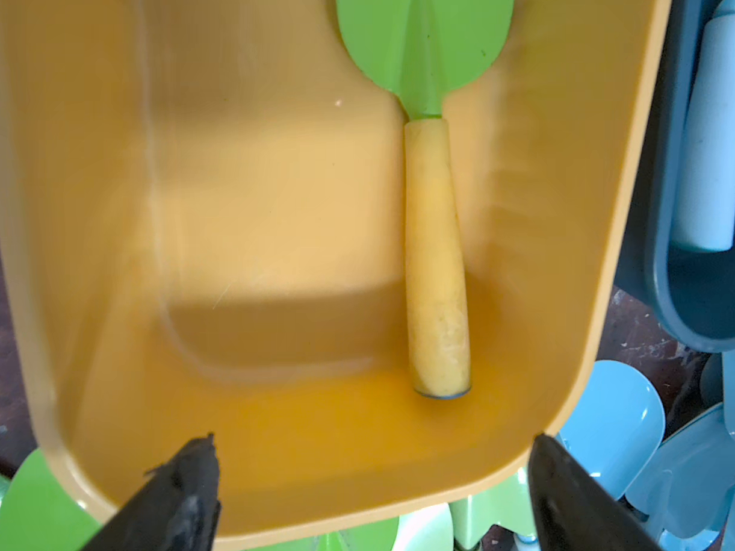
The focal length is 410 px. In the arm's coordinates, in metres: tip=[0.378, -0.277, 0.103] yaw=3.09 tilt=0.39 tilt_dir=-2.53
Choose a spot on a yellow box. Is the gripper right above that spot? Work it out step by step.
Yellow box: pixel (283, 320)
Spot straight below the gripper: (310, 308)
Error right in the picture ≈ -0.012 m
Error up in the picture ≈ -0.004 m
Picture right, in the arm's axes = (cos(yaw), sin(yaw)) = (cos(3.09), sin(3.09)) = (-0.999, 0.052)
Picture up, in the arm's axes = (-sin(yaw), cos(yaw)) = (-0.052, -0.999)
Move = error right × picture right + error up × picture up = -0.012 × (-0.999, 0.052) + (-0.004) × (-0.052, -0.999) = (0.012, 0.003) m
New position = tip + move = (0.378, -0.277) + (0.012, 0.003) = (0.390, -0.274) m
Length of the move = √(0.012² + 0.003²) = 0.012 m
Lined up (within 0.02 m)? 0.012 < 0.02, so yes
